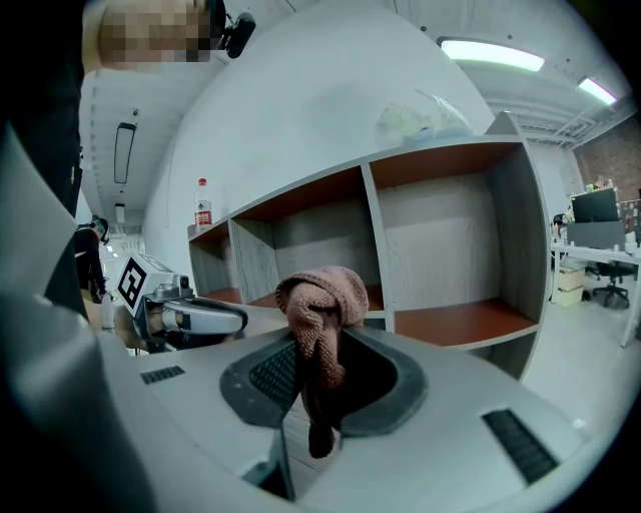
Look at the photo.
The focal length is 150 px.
Query: Where in the image do you see any cloth, and how far from the camera (in inches)? Not visible? Then just say 'absent'.
Result: x=323, y=302, 3.6 inches
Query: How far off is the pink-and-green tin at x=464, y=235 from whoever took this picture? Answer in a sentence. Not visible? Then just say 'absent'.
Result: absent
